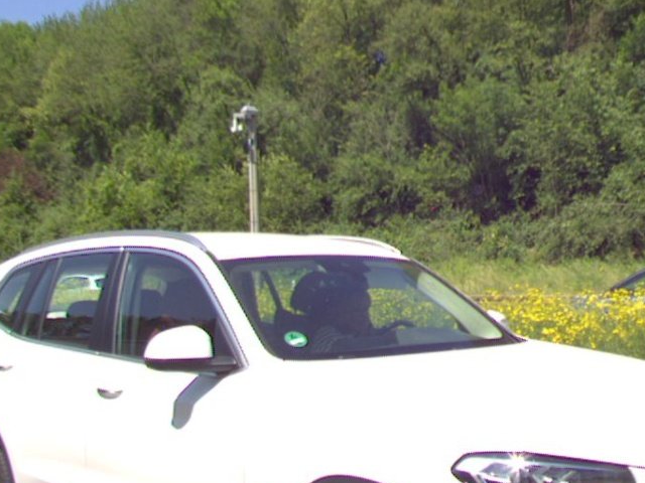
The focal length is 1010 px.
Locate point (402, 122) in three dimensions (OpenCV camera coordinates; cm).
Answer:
(414, -582, 5058)

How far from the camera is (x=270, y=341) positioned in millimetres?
4902

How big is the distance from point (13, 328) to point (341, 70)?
55.4 m

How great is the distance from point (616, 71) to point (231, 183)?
65.3 ft

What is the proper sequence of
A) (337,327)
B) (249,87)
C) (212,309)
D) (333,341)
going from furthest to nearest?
(249,87)
(212,309)
(337,327)
(333,341)

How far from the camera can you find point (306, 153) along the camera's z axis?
171 ft

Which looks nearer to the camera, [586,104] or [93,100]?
[586,104]

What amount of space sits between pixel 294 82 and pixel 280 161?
19255 millimetres

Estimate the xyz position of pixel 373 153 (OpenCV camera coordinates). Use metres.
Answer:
(2.60, -4.24, 49.81)

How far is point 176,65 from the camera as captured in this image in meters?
74.2

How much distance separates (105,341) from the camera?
4655mm

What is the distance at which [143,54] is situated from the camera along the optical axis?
77275 mm

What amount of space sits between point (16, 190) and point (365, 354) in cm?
7936

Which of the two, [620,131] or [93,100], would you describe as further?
[93,100]

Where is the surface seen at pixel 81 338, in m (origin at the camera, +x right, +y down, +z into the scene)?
(-1.08, 0.43, 4.76)

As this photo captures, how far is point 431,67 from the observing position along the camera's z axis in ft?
156

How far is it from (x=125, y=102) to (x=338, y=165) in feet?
90.4

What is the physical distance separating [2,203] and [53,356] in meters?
78.9

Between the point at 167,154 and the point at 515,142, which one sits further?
the point at 167,154

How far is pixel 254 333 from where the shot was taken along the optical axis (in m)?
5.05

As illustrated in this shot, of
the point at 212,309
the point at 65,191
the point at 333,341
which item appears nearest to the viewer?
the point at 333,341

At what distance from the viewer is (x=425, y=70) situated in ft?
153

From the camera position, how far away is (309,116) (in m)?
58.0
